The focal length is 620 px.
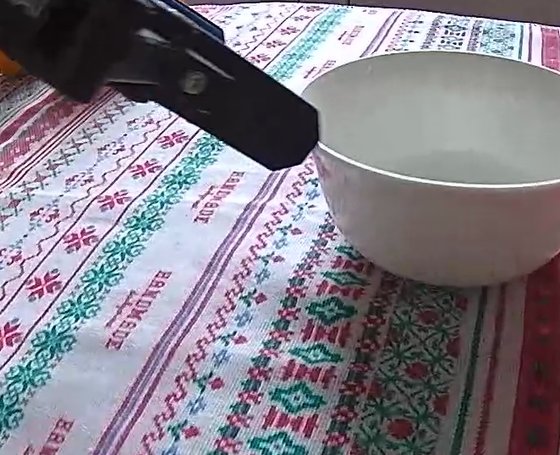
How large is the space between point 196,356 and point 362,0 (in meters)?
0.931

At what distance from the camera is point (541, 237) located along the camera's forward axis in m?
0.175

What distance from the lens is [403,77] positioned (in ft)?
0.805

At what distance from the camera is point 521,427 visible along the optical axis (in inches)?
6.20

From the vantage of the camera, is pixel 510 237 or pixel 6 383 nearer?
pixel 510 237

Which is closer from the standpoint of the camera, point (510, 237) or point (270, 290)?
point (510, 237)

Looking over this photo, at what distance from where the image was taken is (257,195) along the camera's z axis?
0.886 feet

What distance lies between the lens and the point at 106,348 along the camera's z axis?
0.205 meters

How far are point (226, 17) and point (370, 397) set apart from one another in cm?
38.5

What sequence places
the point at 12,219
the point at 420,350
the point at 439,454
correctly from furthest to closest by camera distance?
the point at 12,219 > the point at 420,350 > the point at 439,454

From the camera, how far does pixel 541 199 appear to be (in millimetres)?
160

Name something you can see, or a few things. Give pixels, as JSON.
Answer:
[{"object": "white bowl", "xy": [472, 170]}]

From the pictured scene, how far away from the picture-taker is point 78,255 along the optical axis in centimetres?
25.2

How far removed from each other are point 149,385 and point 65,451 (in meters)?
0.034

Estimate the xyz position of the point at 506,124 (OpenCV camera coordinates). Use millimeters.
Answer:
(87, -43, 235)

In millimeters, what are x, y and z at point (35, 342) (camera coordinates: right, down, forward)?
(-89, 37, 213)

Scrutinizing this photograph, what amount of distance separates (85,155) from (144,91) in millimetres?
217

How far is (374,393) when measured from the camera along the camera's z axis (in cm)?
17.5
